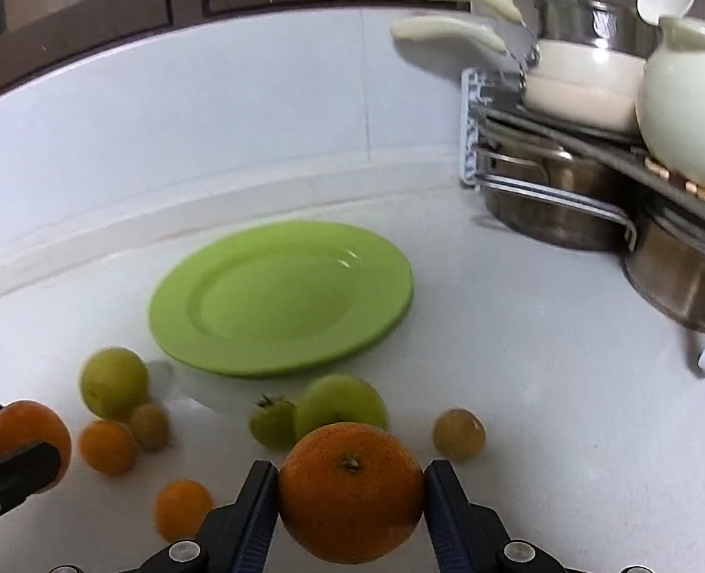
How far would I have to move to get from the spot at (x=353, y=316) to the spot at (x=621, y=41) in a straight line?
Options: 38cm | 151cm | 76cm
38cm

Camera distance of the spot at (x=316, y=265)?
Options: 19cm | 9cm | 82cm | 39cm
39cm

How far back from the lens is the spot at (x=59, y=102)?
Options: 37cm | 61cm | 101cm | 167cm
37cm

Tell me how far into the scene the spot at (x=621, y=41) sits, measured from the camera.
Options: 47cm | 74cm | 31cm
31cm

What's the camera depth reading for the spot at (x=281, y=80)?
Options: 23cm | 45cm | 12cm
45cm

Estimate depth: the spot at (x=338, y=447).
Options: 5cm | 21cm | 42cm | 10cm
10cm

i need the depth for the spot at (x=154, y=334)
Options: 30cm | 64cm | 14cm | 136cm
30cm

